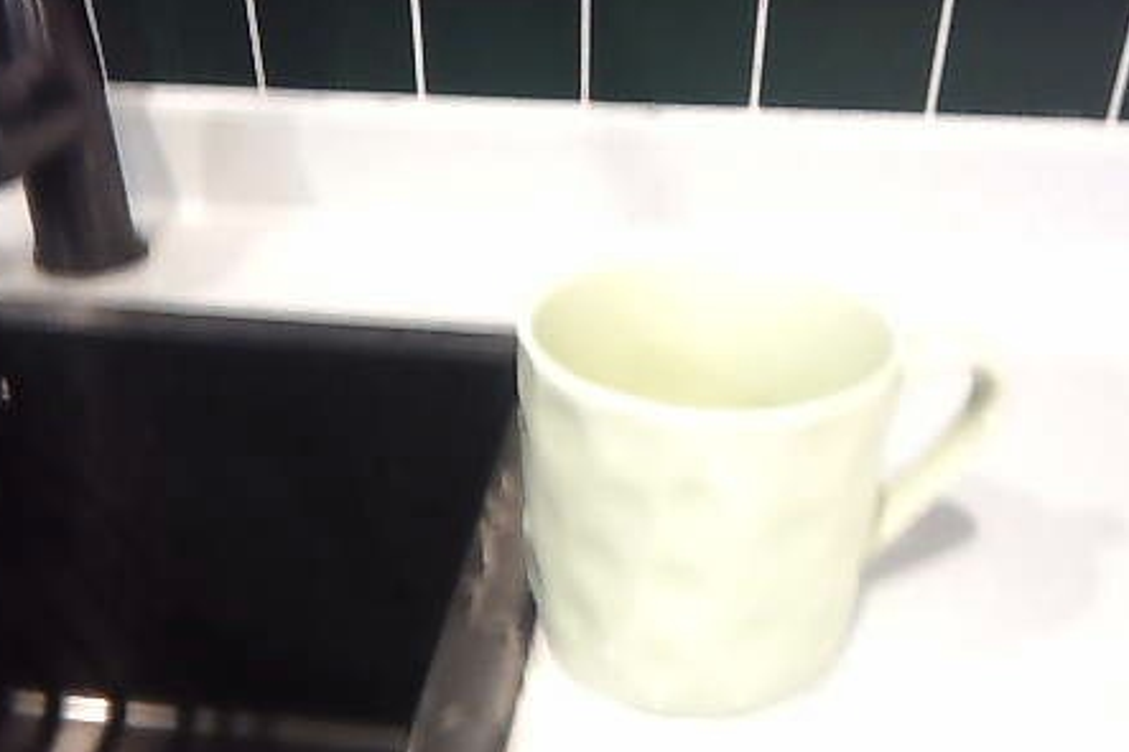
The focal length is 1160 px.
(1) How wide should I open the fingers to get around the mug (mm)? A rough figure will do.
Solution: 111 millimetres
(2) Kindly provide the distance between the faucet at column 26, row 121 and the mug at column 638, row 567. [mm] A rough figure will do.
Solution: 339 millimetres
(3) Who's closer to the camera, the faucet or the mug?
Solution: The mug
